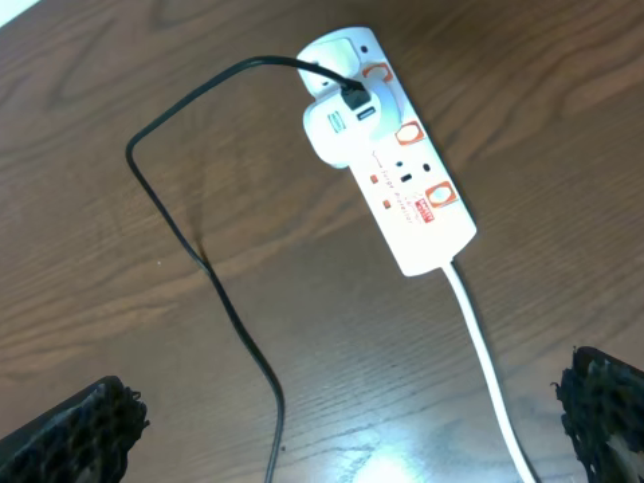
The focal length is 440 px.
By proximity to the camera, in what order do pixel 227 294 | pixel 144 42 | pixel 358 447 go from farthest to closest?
pixel 144 42 → pixel 227 294 → pixel 358 447

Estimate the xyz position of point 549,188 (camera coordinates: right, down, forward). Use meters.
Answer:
(0.176, -0.041, 0.330)

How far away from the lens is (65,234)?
43.4cm

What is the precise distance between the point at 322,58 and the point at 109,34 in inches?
9.14

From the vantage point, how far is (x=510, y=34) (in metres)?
0.340

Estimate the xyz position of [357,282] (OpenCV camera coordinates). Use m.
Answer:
(0.030, 0.034, 0.364)

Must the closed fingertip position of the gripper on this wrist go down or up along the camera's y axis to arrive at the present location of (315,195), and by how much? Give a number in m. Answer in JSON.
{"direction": "up", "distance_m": 0.074}

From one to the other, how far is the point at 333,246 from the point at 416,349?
0.108 metres

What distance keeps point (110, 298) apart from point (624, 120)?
18.30 inches

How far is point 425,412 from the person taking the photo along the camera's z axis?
0.347m

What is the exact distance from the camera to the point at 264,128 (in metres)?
0.387

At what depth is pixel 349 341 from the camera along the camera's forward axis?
0.363 meters

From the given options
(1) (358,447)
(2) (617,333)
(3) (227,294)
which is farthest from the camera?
(3) (227,294)

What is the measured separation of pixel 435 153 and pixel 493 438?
225 millimetres

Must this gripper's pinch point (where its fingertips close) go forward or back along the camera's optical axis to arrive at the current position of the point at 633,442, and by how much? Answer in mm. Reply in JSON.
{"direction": "back", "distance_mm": 29}

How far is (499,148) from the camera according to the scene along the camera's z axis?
13.36 inches

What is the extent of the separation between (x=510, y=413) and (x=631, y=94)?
25.9cm

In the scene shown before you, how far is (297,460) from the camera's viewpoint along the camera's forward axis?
1.219ft

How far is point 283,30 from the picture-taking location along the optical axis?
0.385 meters

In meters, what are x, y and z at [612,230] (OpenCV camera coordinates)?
(0.218, -0.009, 0.319)

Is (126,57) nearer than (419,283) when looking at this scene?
No

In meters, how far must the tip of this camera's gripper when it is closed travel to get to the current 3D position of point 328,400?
0.289

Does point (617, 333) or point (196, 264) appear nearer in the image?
point (617, 333)

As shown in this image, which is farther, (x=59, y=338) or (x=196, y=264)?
(x=59, y=338)

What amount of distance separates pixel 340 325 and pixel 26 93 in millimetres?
397

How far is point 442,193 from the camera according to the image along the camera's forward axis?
1.059 ft

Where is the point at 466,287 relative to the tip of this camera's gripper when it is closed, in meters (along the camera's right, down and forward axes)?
(0.112, 0.002, 0.247)
